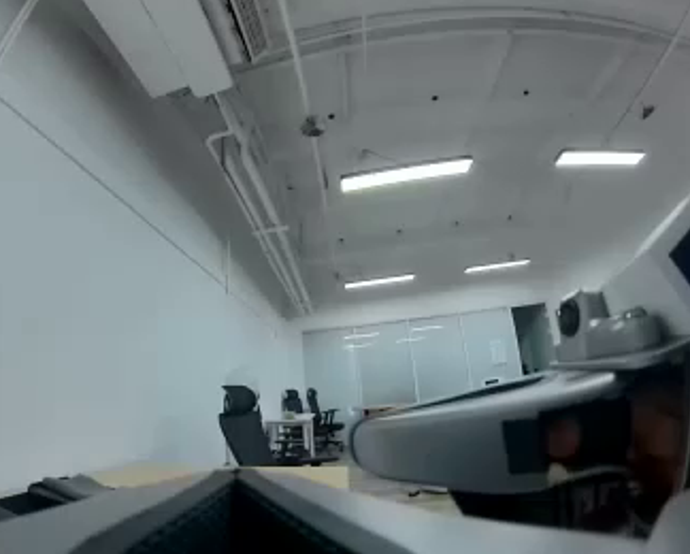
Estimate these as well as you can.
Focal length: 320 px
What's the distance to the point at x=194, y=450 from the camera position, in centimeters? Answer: Approximately 167.7 centimeters
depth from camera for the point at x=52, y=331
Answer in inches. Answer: Approximately 31.0 inches
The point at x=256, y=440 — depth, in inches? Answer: Approximately 61.3 inches
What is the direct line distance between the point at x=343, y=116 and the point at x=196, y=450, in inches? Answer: Approximately 119.3 inches
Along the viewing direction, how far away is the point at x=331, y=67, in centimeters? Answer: Approximately 240.5 centimeters
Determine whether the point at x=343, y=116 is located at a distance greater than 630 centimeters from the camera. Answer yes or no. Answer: No
